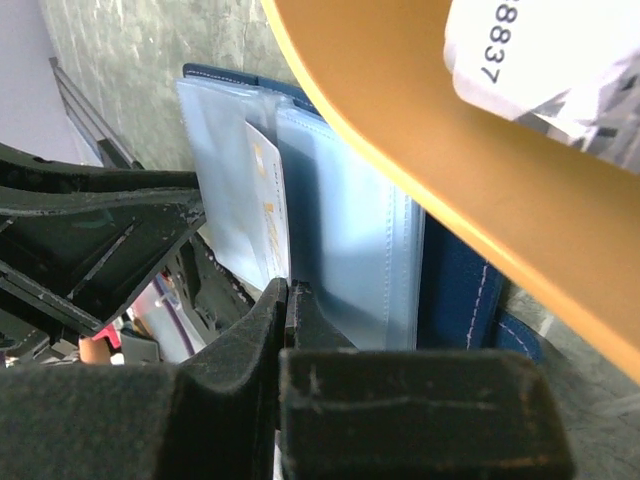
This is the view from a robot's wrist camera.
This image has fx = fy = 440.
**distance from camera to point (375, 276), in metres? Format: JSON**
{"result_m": 0.125}

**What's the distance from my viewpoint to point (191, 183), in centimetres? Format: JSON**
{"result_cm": 22.4}

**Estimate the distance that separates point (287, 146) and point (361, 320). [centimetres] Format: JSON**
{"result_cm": 6.1}

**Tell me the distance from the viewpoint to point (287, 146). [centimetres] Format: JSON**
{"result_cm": 14.0}

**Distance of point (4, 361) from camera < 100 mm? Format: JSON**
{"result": false}

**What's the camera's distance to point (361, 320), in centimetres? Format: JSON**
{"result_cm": 13.9}

